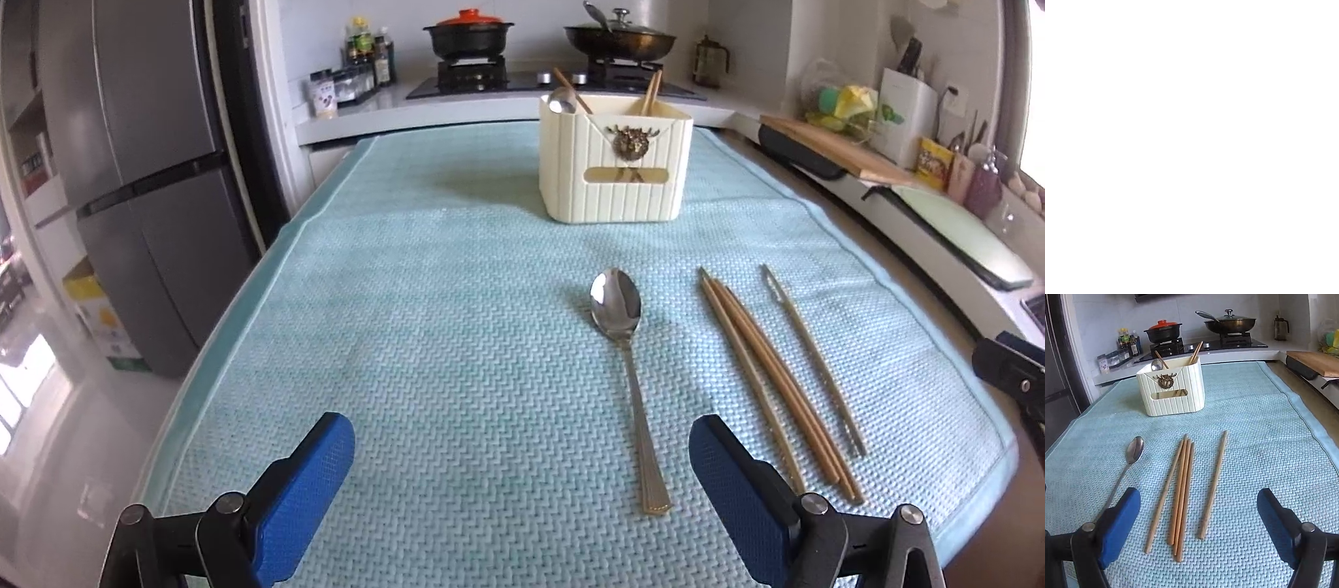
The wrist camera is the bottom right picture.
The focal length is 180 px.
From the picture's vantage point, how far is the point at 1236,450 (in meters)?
0.33

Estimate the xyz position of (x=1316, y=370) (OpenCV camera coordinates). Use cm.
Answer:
(38.0, -21.6, 43.9)

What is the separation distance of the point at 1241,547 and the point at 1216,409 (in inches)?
13.99

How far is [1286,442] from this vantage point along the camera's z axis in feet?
1.06

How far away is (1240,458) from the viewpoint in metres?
0.32

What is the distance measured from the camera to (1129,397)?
666mm

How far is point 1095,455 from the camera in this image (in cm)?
39.7

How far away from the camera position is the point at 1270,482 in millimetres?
260

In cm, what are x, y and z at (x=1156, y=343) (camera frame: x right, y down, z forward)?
(-22.8, -62.0, 104.5)

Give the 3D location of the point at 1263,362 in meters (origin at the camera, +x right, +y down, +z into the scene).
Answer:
(0.333, -0.364, 0.755)

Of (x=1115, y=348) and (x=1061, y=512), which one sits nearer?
(x=1061, y=512)

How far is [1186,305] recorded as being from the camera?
1108 mm

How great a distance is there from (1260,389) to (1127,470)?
454mm

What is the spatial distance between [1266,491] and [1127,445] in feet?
1.20

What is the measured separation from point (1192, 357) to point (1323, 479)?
44.9 centimetres

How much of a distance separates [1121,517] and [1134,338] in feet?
4.79

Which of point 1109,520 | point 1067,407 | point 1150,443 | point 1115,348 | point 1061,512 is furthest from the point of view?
point 1115,348

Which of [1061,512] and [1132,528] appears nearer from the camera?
[1132,528]

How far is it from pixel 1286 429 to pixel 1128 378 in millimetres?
846

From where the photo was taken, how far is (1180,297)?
107.0cm

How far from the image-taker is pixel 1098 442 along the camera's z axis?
0.44 metres

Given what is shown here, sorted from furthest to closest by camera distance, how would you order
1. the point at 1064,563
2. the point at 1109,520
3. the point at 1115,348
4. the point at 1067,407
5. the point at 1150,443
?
the point at 1115,348 → the point at 1067,407 → the point at 1150,443 → the point at 1064,563 → the point at 1109,520

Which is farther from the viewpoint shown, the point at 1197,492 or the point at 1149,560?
the point at 1197,492
